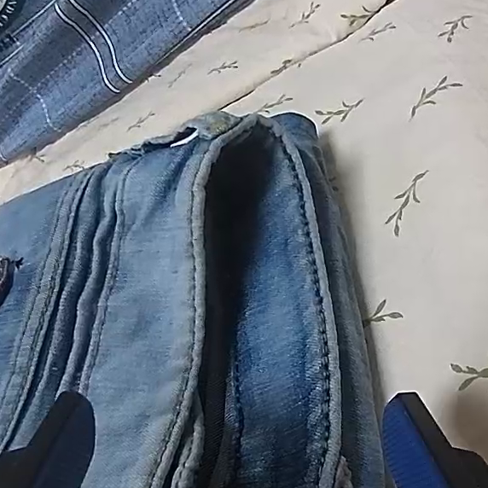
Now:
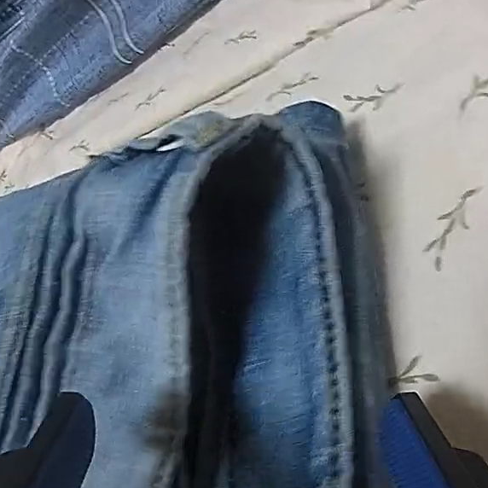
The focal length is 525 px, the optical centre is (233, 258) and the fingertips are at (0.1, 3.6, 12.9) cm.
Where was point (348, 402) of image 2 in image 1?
[333, 326]
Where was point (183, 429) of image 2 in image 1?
[198, 360]
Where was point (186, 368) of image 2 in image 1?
[201, 310]
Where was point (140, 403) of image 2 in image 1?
[162, 342]
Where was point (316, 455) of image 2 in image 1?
[309, 368]
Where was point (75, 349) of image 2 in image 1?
[103, 304]
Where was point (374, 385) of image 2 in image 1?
[352, 318]
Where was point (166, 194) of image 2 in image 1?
[186, 171]
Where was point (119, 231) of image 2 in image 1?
[143, 205]
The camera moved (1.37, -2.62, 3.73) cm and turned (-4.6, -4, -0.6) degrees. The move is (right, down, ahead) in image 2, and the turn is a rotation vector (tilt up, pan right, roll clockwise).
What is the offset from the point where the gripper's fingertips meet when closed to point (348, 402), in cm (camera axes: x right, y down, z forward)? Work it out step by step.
In image 1: (333, 326)
Lens distortion: small
With the camera's turn undone = (333, 326) rotated by (4.6, 4, 0.6) degrees = (370, 285)
Shift in y = 285 - 402 = -117 px
Pixels from centre = 285 - 258 = 27 px
Depth = (focal length * move down - pixels from centre * move ahead) / shift = (525 * (-2.62) - 27 * 3.73) / (-117) = (-1375.5 - 100.71) / (-117) = -1476.21 / (-117) = 12.6 cm
Right of the camera: about 2.9 cm
Down from the camera: about 3.6 cm
Offset = (right, down, depth) - fingertips = (2.9, 3.6, 12.6) - (0.1, 3.6, 12.9) = (2.8, 0.0, -0.3) cm
Between the fingers? maybe
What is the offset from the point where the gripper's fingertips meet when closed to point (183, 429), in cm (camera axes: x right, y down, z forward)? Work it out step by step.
In image 1: (198, 360)
Lens distortion: small
With the camera's turn undone = (198, 360) rotated by (4.6, 4, 0.6) degrees = (234, 316)
Shift in y = 316 - 429 = -113 px
Pixels from centre = 316 - 258 = 58 px
Depth = (focal length * move down - pixels from centre * move ahead) / shift = (525 * (-2.62) - 58 * 3.73) / (-113) = (-1375.5 - 216.34) / (-113) = -1591.84 / (-113) = 14.1 cm
Right of the camera: about -1.4 cm
Down from the camera: about 4.8 cm
Offset = (right, down, depth) - fingertips = (-1.4, 4.8, 14.1) - (0.1, 3.6, 12.9) = (-1.5, 1.2, 1.2) cm
Between the fingers? maybe
